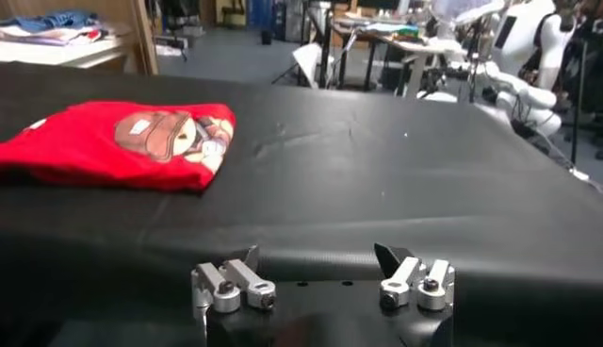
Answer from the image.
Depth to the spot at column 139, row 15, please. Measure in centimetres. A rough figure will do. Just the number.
128
